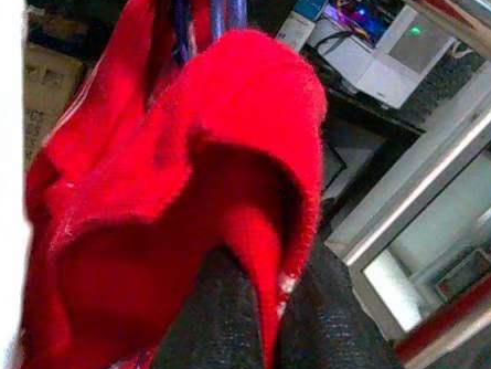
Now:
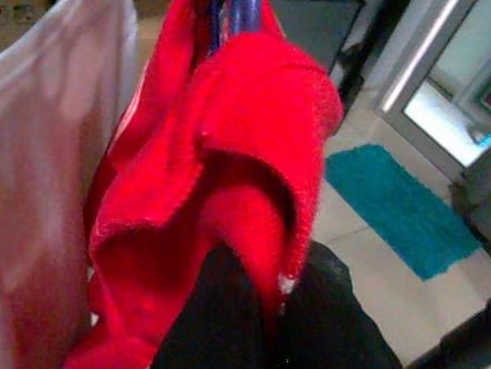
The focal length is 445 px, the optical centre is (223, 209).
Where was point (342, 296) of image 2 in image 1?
on the gripper
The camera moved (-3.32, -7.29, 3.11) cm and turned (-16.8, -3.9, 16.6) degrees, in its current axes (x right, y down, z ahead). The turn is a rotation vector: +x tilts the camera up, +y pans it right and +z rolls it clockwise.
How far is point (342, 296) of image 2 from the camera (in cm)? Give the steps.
In image 1: it moves with the camera, so can't triangulate
Depth by eye ≈ 6.6 cm
